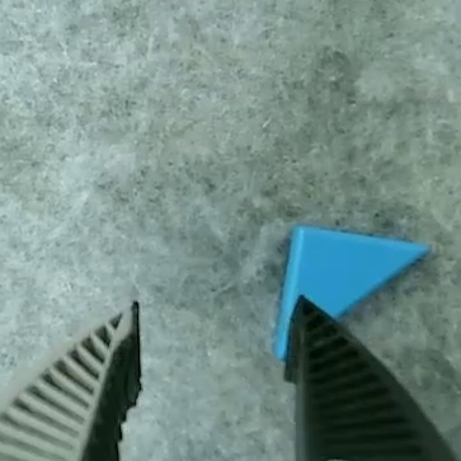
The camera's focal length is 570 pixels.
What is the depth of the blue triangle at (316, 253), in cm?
14.1
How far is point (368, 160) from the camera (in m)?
0.153
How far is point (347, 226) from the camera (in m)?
0.153
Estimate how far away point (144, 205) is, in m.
0.155
